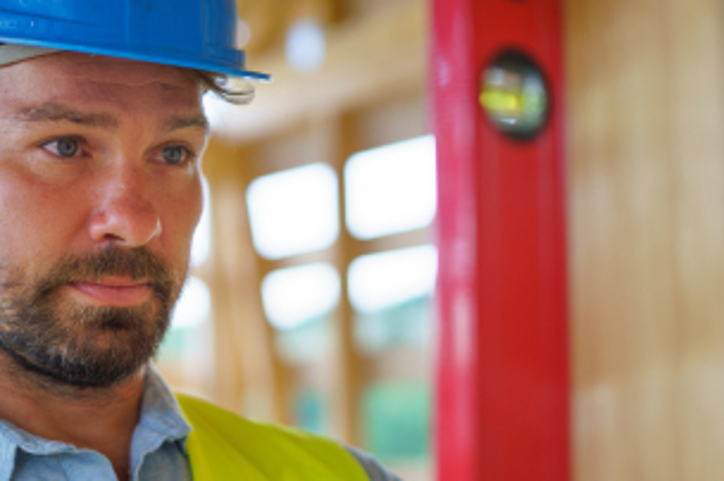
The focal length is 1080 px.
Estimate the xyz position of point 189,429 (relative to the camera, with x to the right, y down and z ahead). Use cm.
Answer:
(-23, 26, 145)

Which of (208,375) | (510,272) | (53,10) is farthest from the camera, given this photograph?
(208,375)

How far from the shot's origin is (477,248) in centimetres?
50

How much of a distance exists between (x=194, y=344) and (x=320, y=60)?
2.15m

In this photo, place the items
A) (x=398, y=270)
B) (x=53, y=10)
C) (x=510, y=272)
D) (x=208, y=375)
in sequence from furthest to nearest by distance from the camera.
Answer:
(x=208, y=375)
(x=398, y=270)
(x=53, y=10)
(x=510, y=272)

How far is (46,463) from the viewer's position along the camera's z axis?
1.32m

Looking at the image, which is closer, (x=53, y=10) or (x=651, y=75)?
(x=651, y=75)

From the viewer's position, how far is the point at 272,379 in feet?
20.1

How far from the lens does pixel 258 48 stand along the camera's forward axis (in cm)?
600

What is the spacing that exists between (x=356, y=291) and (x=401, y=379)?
1.64ft

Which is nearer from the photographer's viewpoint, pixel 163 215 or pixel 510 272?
pixel 510 272

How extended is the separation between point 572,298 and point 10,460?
91cm

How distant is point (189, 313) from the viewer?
21.3 ft

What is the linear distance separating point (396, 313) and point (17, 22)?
4.26 meters

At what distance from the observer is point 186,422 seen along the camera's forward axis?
4.83ft

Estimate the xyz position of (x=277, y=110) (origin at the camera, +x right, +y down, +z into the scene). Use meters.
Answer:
(-0.43, -0.66, 5.54)

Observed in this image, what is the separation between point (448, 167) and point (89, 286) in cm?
98

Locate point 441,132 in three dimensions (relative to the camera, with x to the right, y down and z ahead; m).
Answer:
(0.04, -0.05, 0.52)

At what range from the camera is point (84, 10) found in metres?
1.31

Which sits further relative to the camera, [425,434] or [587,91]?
[425,434]

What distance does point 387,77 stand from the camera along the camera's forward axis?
4.99 meters

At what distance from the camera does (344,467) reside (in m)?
1.64

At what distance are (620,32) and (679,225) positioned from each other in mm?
103
